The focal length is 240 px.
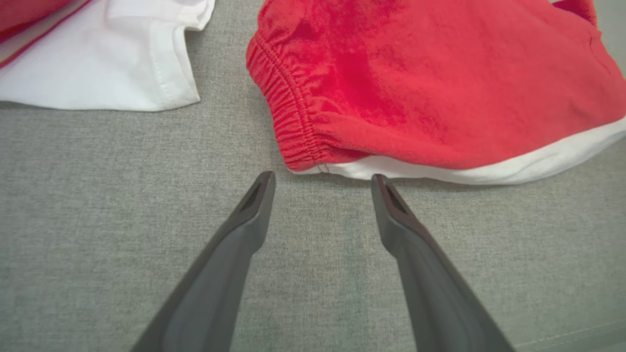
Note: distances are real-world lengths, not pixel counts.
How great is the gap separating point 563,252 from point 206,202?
0.20 m

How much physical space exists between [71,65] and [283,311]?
0.17 metres

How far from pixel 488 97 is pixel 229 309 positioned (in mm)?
139

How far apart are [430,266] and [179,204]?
10.3 centimetres

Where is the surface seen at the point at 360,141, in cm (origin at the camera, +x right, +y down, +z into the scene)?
(1.8, -1.1, 9.3)

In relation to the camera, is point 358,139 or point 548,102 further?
point 548,102

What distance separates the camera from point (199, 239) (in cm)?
10.4

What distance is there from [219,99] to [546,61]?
0.17 m

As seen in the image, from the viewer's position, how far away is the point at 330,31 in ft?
0.35

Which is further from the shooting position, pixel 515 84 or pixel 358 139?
pixel 515 84

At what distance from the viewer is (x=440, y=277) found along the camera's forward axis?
0.199ft

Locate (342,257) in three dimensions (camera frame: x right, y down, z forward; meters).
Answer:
(0.014, 0.042, 0.111)

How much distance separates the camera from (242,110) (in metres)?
0.13

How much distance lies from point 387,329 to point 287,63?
12.8cm

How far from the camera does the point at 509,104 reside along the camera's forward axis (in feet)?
0.37

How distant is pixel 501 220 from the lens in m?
0.13

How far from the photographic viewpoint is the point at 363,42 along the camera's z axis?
107 mm

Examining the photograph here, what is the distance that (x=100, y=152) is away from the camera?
0.358ft

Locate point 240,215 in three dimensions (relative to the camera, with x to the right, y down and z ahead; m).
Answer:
(-0.024, 0.015, 0.077)

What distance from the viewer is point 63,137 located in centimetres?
10.9
